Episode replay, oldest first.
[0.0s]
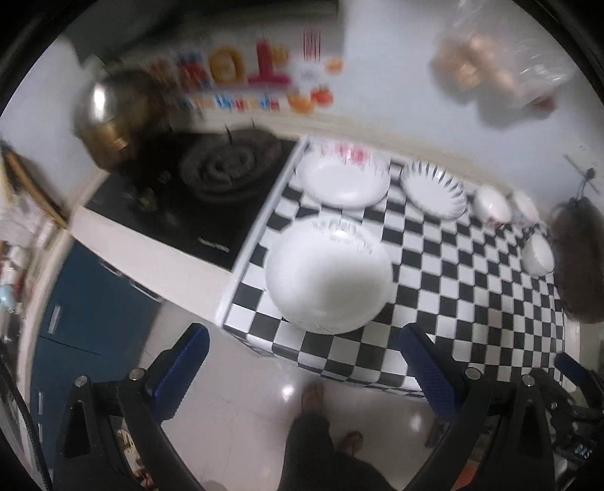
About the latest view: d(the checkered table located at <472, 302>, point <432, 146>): 420 millimetres
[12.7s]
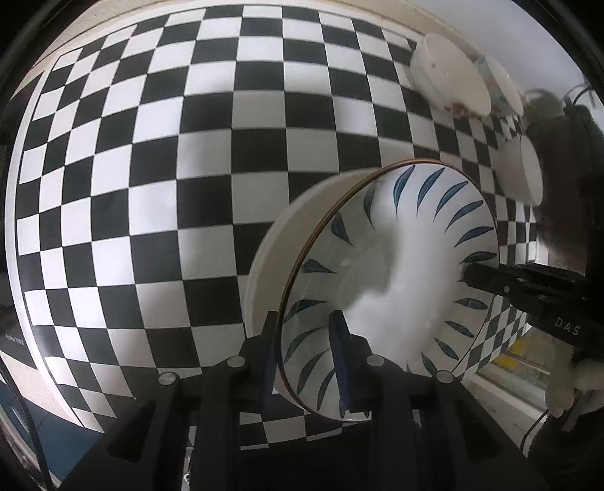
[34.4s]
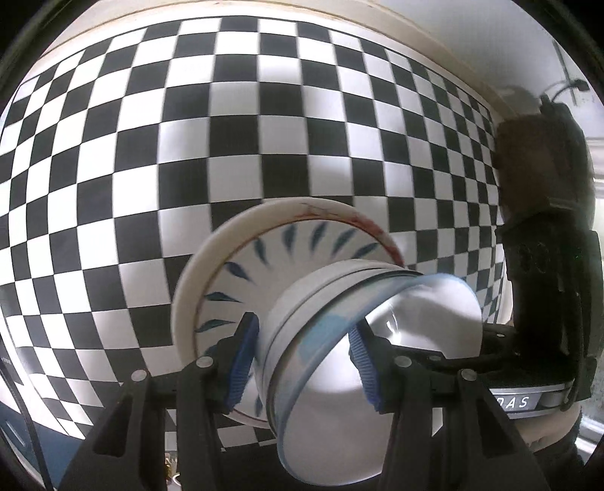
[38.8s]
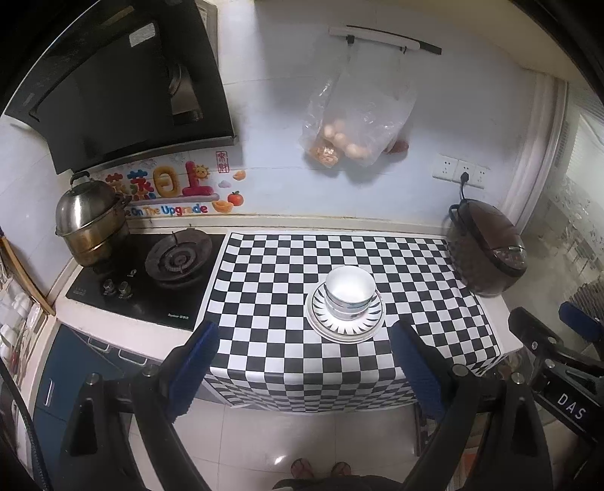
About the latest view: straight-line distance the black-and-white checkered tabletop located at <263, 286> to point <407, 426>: 1152 millimetres
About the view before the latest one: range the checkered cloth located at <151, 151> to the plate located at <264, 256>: 133 millimetres
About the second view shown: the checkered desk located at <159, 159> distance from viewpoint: 180 millimetres
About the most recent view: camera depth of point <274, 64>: 481 millimetres
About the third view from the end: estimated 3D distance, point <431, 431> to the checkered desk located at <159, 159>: 270 millimetres
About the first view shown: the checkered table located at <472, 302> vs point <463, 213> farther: point <463, 213>
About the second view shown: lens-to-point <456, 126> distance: 271 millimetres
